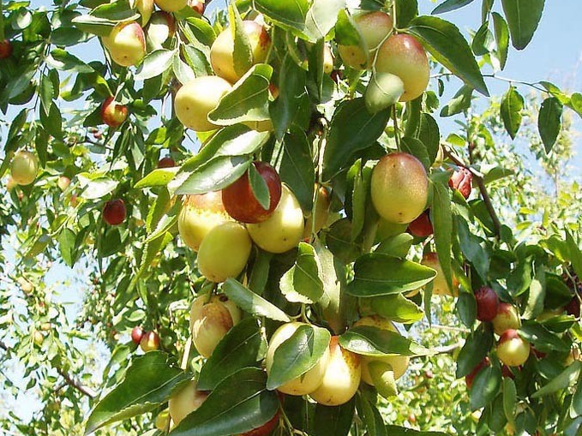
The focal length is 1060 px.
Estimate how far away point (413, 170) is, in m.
0.547
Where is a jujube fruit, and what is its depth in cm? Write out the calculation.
Position in the image: (306, 377)
Edges: (277, 329), (311, 391)
Span in pixels = √((311 − 277)² + (391 − 329)²) = 71 px
Real span ≈ 3.4 cm
Distance = focal length × real span ÷ span in pixels = 1060 × 3.4 ÷ 71 = 50.8 cm
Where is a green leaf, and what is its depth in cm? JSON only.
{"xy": [231, 408], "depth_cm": 51.8}
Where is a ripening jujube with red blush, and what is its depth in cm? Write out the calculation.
Position in the image: (399, 188)
Edges: (397, 152), (401, 223)
Span in pixels = √((401 − 397)² + (223 − 152)²) = 71 px
Real span ≈ 3.6 cm
Distance = focal length × real span ÷ span in pixels = 1060 × 3.6 ÷ 71 = 53.7 cm
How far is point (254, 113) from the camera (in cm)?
52.4
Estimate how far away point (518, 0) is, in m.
0.569
